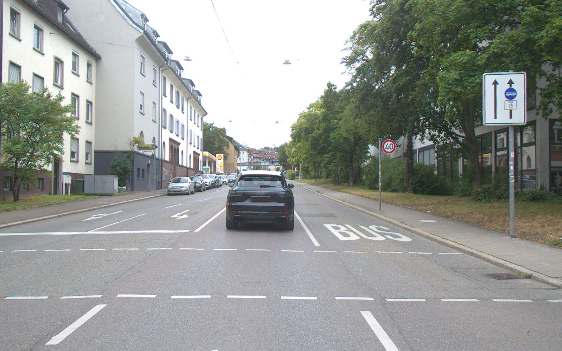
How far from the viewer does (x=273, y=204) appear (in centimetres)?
1334

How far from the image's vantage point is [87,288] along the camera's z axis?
22.9 ft

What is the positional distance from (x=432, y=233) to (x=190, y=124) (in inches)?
2178

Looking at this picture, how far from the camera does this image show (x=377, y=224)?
1689 cm

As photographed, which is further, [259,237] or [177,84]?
[177,84]

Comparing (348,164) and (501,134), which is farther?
(348,164)

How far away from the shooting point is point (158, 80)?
46.9 m

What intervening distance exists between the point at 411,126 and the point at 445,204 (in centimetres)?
430

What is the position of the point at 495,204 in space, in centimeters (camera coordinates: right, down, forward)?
(827, 106, 1893)

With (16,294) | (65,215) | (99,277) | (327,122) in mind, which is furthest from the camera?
(327,122)

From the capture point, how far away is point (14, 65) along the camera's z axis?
26.0 m

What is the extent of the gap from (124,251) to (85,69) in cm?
2963

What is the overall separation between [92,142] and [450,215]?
2905cm

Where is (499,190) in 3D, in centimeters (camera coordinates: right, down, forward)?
(964, 65, 2171)

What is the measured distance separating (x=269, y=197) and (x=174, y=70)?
154 ft

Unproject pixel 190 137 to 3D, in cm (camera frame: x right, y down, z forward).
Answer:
(-1207, -483, 6556)

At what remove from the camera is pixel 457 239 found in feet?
39.4

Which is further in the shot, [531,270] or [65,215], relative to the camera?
[65,215]

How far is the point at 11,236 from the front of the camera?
44.5 feet

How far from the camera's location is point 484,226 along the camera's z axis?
14.4 metres

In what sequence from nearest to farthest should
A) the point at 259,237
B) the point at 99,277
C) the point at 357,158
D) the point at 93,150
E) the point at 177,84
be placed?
the point at 99,277 < the point at 259,237 < the point at 93,150 < the point at 357,158 < the point at 177,84

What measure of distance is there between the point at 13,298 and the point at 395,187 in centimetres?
2968

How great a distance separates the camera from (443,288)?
7.02 metres
